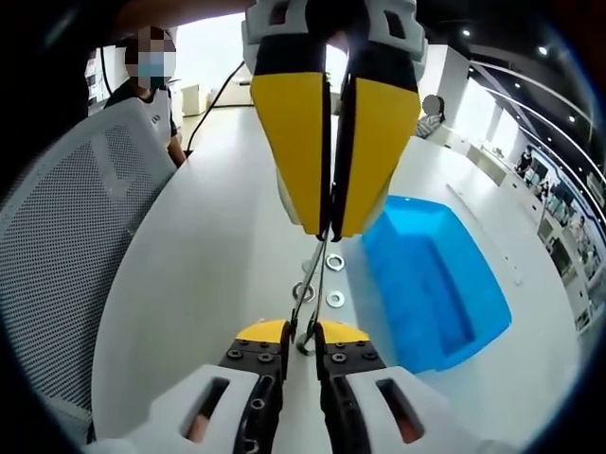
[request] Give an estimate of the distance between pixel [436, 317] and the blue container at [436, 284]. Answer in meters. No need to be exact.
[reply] ~0.04 m
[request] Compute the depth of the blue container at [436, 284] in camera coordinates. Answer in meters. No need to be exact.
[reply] ~0.18 m
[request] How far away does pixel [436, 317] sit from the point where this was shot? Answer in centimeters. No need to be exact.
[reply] ~15 cm
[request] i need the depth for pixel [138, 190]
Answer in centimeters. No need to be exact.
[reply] ~21 cm
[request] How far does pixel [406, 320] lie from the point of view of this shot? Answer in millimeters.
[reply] ~123 mm
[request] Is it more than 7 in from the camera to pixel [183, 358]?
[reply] no
